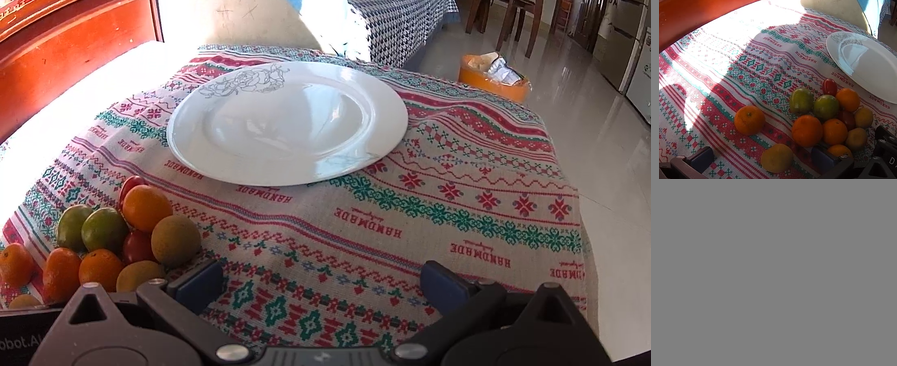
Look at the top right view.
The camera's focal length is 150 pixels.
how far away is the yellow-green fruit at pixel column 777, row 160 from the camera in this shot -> 5.0 in, roughly.
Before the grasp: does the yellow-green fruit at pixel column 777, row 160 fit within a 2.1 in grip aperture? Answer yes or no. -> Yes.
